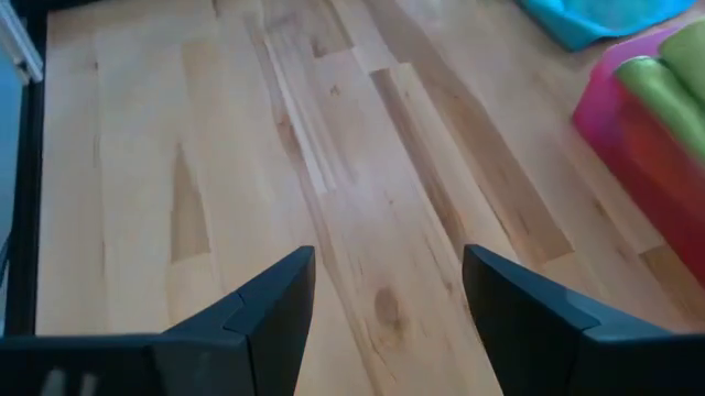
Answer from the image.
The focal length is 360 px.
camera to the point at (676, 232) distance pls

268 mm

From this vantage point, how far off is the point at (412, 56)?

367 mm

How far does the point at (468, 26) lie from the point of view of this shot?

384 mm

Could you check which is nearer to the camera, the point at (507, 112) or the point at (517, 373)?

the point at (517, 373)

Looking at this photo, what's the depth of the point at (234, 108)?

345 mm

